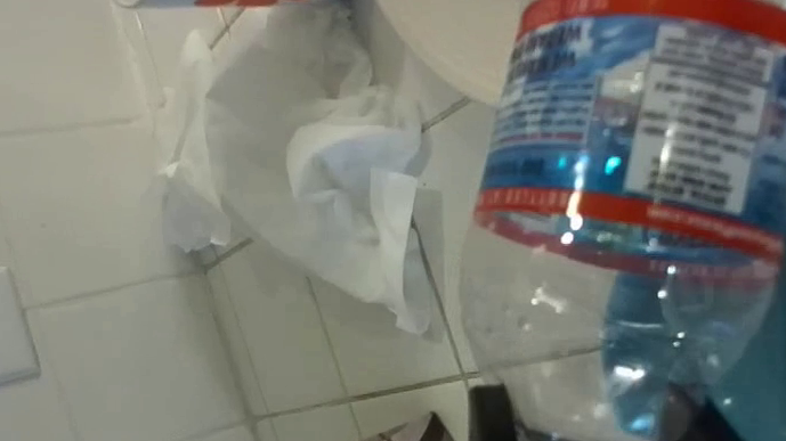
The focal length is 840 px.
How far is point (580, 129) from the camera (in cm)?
14.0
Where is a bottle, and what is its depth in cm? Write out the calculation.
Position in the image: (646, 155)
Endpoints: (483, 175), (783, 248)
Apparent size = sqrt((783 - 483)^2 + (248 - 175)^2) = 309 px
Real size: about 5.4 cm
Depth = focal length * real size / apparent size = 840 * 5.4 / 309 = 14.7 cm
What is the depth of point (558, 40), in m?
0.144
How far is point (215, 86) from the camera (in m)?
0.410
